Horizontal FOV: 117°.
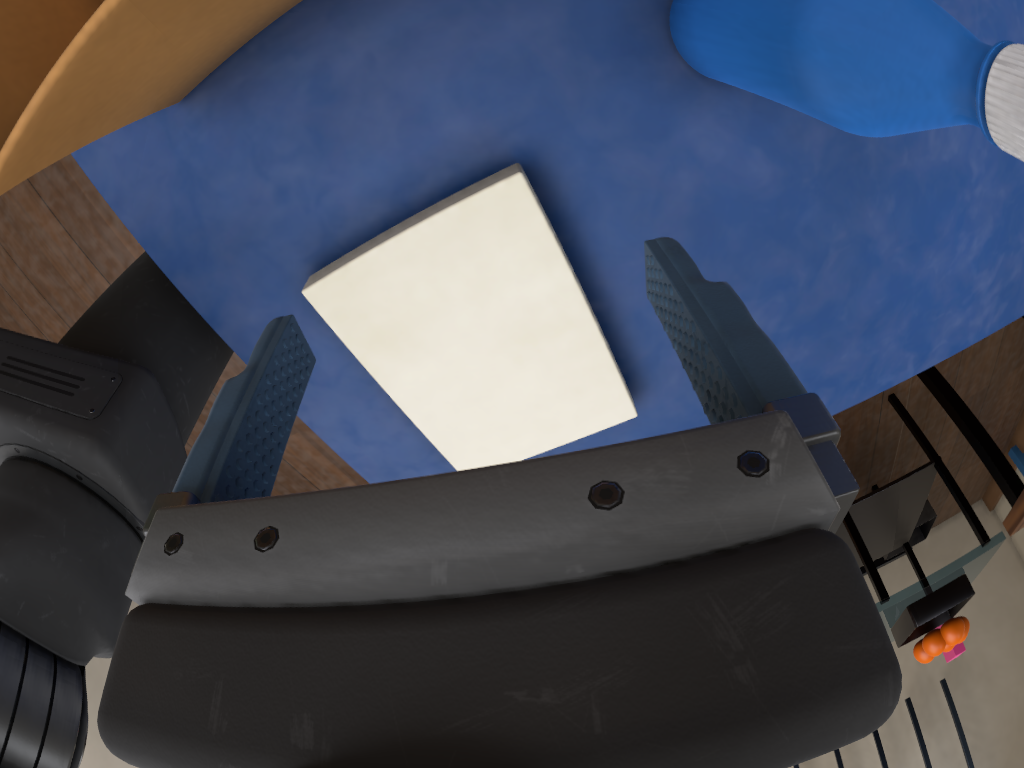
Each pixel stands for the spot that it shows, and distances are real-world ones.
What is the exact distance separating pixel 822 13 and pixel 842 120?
4.0 cm

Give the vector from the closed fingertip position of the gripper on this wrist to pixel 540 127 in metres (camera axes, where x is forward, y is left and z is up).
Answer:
(0.114, -0.030, 0.124)

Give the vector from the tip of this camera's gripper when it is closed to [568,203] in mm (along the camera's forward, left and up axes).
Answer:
(147, -49, 88)

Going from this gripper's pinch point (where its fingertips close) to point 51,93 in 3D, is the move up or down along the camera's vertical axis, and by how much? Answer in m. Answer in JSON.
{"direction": "up", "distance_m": 0.062}

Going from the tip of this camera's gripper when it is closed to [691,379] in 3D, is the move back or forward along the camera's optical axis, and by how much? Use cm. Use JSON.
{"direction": "back", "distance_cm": 3.2}

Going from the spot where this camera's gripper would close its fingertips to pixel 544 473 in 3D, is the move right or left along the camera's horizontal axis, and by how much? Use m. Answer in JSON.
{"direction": "right", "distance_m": 0.018}

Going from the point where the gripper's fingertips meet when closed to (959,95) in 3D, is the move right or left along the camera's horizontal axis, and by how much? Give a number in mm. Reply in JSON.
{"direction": "right", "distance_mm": 136}

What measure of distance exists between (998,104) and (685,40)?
0.185 metres

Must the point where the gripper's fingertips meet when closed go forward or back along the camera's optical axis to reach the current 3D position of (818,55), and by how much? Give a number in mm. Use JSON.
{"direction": "back", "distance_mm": 34}

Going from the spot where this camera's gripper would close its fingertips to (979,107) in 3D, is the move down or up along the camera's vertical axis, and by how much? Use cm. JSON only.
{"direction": "up", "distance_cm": 4.6}

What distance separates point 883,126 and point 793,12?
0.162 ft

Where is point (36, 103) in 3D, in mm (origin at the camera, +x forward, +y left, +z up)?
(85, 144, 85)

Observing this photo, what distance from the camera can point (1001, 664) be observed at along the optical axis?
1.570m

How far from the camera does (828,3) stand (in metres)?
0.105

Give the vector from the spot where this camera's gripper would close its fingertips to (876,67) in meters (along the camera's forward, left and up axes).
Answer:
(-0.050, -0.124, 0.070)

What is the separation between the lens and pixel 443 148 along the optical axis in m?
0.271

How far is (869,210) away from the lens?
11.84 inches

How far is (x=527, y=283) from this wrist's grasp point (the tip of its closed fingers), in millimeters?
165

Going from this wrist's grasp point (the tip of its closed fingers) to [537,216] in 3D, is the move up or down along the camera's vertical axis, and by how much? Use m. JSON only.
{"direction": "up", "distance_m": 0.072}

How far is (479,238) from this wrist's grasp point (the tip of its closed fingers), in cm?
15.0
